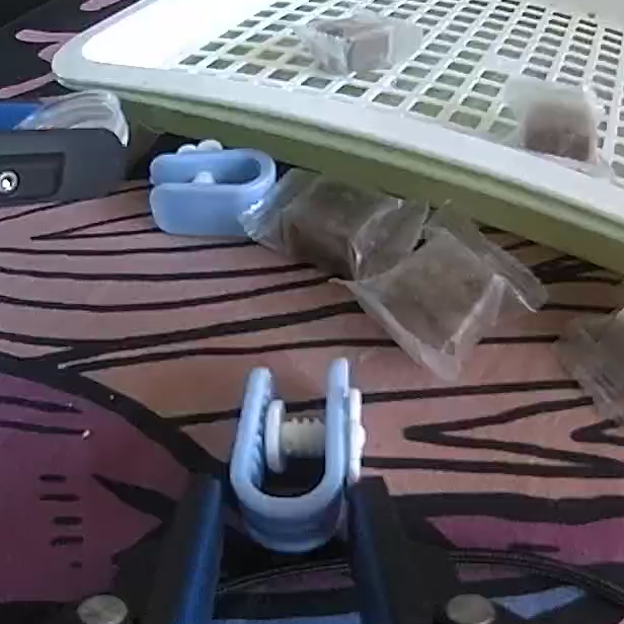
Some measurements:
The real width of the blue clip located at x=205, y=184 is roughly 3.6cm.
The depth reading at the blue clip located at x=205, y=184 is 18.1cm.
